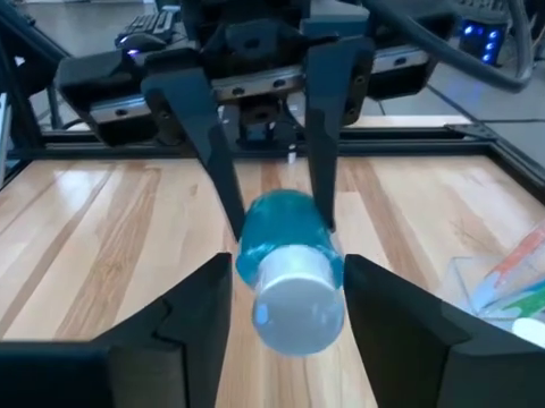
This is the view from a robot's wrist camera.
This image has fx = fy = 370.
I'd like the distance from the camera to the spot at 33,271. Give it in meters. 0.364 m
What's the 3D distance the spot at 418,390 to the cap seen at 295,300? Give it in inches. 1.2 in
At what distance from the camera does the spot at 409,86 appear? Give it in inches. 8.1 in
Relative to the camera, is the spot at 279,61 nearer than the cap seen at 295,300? no
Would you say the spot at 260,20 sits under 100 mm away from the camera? no
